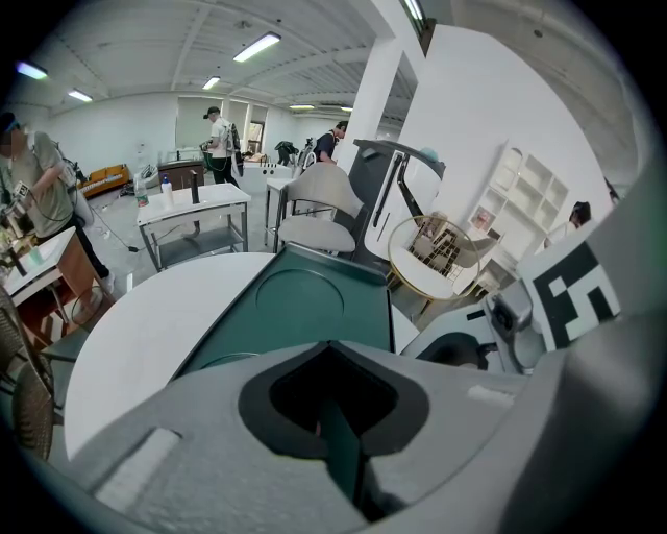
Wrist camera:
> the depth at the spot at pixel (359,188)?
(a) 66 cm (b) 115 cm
b
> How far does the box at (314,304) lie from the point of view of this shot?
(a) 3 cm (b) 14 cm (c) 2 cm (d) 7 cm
b
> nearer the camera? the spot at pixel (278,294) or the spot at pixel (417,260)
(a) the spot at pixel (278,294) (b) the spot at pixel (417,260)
a
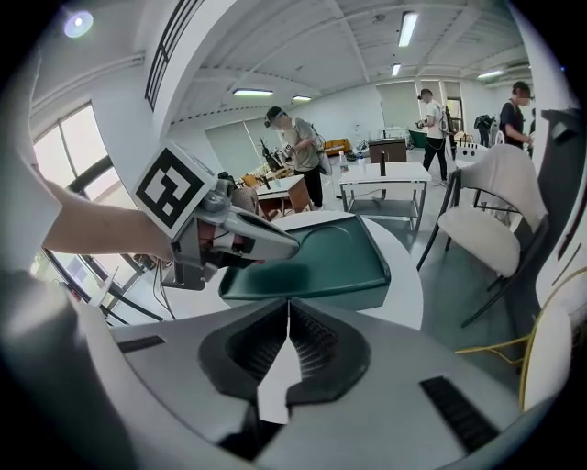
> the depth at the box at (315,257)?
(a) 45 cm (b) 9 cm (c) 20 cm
c
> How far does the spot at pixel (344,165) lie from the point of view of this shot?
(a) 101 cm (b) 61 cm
a
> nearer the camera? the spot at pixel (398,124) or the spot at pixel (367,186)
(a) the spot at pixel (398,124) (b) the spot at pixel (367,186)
b
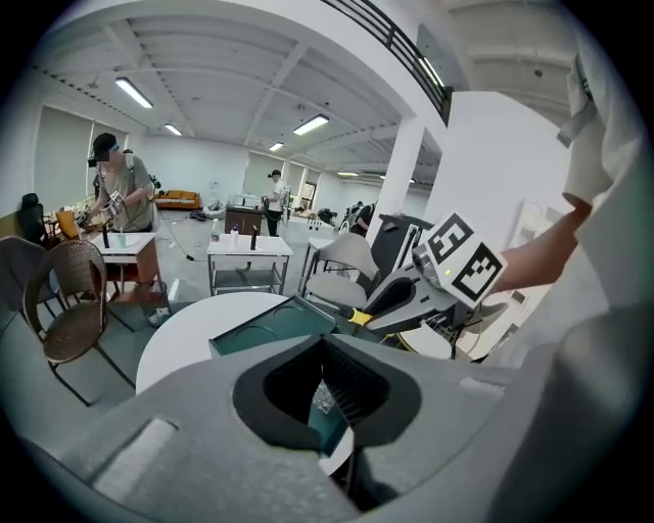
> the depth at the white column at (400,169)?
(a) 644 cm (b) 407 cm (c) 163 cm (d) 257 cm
c
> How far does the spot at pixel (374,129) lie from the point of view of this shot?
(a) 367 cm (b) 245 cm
b
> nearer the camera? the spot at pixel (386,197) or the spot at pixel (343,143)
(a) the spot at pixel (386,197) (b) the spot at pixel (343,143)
a
